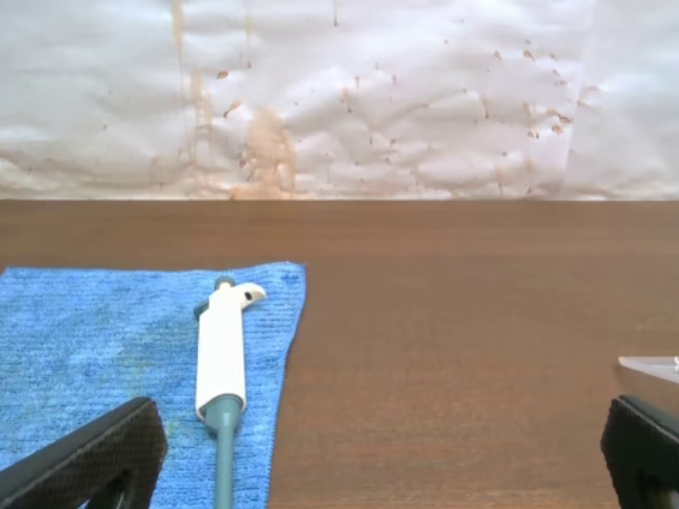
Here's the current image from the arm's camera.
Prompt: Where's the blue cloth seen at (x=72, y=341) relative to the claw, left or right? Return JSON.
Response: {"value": "left"}

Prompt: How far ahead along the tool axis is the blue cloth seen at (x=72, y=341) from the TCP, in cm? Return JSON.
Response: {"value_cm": 20.2}

